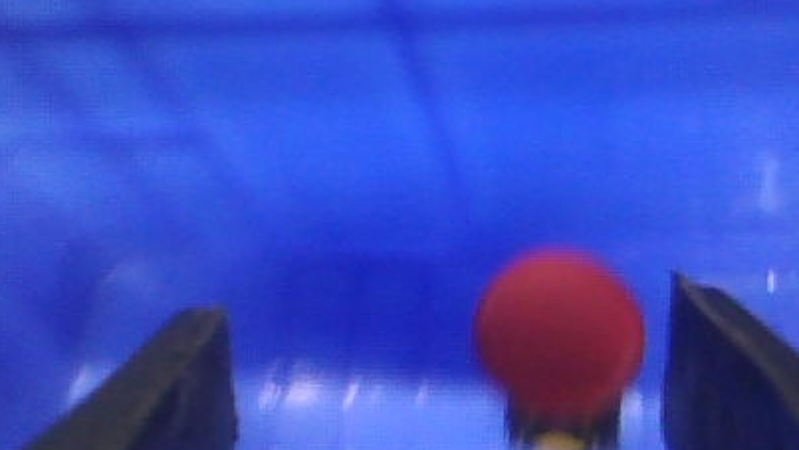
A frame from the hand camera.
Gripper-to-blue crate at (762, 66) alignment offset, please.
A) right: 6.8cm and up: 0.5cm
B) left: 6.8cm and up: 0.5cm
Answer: A
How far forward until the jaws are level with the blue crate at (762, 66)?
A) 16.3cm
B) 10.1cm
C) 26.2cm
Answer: B
